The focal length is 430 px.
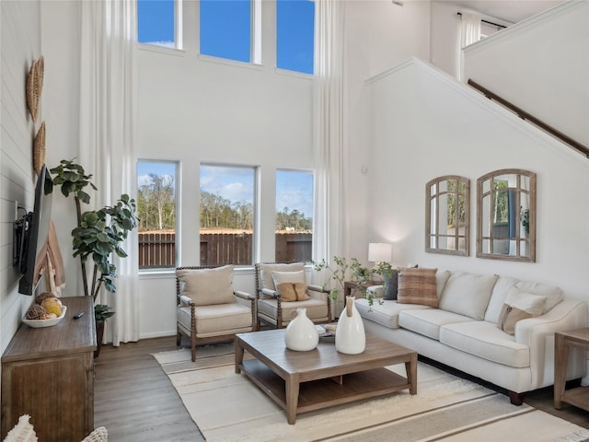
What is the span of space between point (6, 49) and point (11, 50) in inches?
8.3

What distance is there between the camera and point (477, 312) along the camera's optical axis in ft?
14.2

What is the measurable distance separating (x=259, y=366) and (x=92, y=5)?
4339 mm

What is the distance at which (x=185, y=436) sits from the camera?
292 cm

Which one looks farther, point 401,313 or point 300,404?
point 401,313

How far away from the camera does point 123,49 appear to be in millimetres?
5020

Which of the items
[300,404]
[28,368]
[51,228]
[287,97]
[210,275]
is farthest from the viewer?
[287,97]

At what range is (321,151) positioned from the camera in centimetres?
628

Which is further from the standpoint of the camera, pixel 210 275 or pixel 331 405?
pixel 210 275

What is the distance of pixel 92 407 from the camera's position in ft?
7.86

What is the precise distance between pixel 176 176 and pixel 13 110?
119 inches

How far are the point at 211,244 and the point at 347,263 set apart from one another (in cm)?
205

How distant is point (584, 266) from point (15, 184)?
14.8 feet

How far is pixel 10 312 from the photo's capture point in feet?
8.23

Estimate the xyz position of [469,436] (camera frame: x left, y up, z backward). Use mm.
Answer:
(-1201, -1473, -2941)

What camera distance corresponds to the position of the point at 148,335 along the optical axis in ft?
17.3

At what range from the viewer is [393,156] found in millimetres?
6168

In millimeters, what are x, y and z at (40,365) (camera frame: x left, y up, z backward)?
(1366, -773, -2305)

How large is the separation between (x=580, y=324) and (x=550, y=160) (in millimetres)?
1529

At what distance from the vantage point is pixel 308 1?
6.44 meters

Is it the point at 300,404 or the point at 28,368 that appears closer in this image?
the point at 28,368

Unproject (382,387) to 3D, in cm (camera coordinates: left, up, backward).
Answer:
(-71, -135, -349)

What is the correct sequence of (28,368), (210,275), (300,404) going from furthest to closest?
(210,275), (300,404), (28,368)
